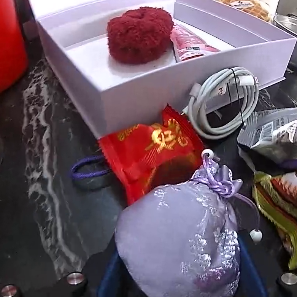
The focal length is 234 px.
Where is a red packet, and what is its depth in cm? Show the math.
Position in the image: (154, 150)
Edge pixels: (113, 172), (196, 133)
Apparent size = sqrt((196 - 113)^2 + (172 - 133)^2) = 92 px
Physical size: about 5.6 cm
Distance = focal length * physical size / apparent size = 234 * 5.6 / 92 = 14.2 cm
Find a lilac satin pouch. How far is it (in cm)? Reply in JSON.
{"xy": [184, 250], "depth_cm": 9.2}
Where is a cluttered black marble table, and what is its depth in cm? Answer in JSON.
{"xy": [36, 220], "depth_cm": 13.2}
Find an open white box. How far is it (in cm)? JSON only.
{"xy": [142, 93], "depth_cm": 13.7}
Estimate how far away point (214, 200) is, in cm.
10.8
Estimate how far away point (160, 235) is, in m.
0.09
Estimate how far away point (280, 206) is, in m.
0.13
